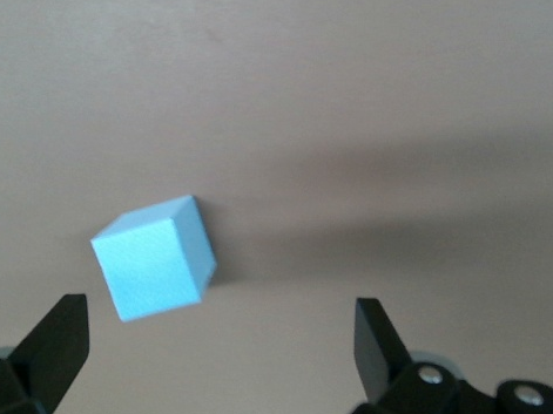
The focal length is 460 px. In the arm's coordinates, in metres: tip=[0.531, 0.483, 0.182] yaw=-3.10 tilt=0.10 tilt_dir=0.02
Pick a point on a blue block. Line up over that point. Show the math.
Blue block: at (154, 256)
Where the gripper would land: (263, 191)
Gap right in the image ≈ -0.066 m
Gap up in the image ≈ -0.029 m
Image right, in the arm's axes = (cos(yaw), sin(yaw)) = (cos(-3.10), sin(-3.10)) = (-0.999, -0.042)
Image up, in the arm's axes = (-sin(yaw), cos(yaw)) = (0.042, -0.999)
Move = gap right × image right + gap up × image up = -0.066 × (-0.999, -0.042) + (-0.029) × (0.042, -0.999) = (0.065, 0.032) m
Target = tip + move = (0.531, 0.483) + (0.065, 0.032) = (0.596, 0.515) m
Distance to move = √(0.065² + 0.032²) = 0.072 m
Lined up before the move (within 0.02 m)? 0.072 ≥ 0.02, so no
